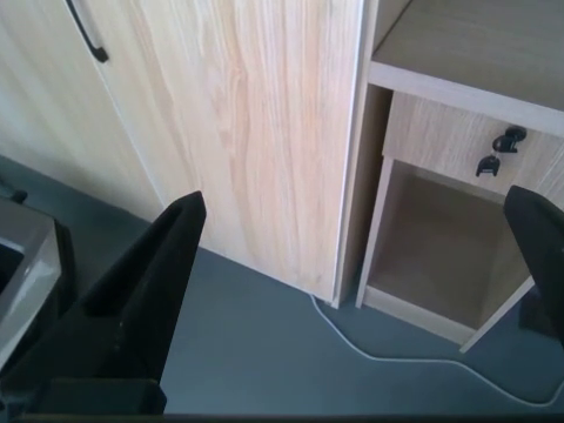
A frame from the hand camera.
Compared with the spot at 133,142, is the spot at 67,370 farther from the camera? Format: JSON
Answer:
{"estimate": false}
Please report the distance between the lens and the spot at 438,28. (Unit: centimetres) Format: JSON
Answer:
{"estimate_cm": 45.4}
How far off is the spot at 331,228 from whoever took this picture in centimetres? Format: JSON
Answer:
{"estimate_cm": 67.4}
